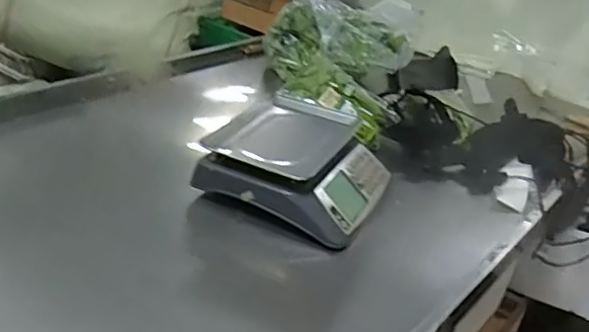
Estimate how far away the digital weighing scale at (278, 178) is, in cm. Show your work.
Edge pixels: (203, 136), (371, 210)
Real size ≈ 38.3 cm
Size in the image = √((371 − 203)² + (210 − 136)²) = 184 px
Focal length ≈ 570 px
Distance = focal length × real size / size in the image = 570 × 38.3 / 184 = 118.6 cm
